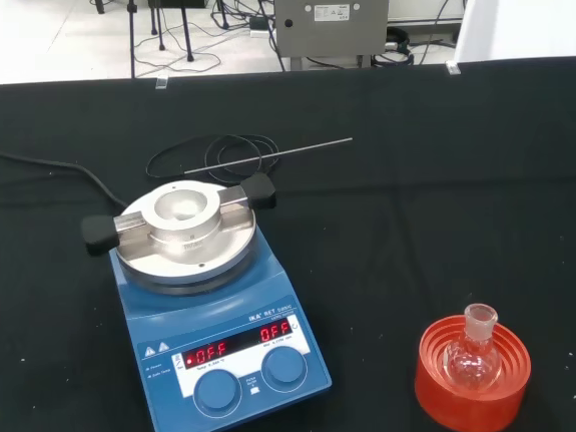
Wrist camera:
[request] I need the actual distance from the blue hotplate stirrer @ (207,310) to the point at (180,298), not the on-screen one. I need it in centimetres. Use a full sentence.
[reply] The blue hotplate stirrer @ (207,310) and the point at (180,298) are 3.0 cm apart.
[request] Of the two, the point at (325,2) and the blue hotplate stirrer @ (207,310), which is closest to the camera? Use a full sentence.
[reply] Of the point at (325,2) and the blue hotplate stirrer @ (207,310), the one in front from the camera's view is the blue hotplate stirrer @ (207,310).
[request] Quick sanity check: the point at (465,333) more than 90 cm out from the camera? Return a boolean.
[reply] False
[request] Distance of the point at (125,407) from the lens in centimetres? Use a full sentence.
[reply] The estimated depth of the point at (125,407) from the camera is 56.7 cm.
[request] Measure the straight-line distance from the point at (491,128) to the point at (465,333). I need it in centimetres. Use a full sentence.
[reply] The segment joining the point at (491,128) and the point at (465,333) has a length of 46.5 cm.
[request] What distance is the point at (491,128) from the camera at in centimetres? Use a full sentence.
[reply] From where the picture was taken, the point at (491,128) is about 90.7 cm away.
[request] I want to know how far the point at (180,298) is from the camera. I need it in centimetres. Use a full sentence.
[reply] The camera sees the point at (180,298) at a depth of 58.5 cm.
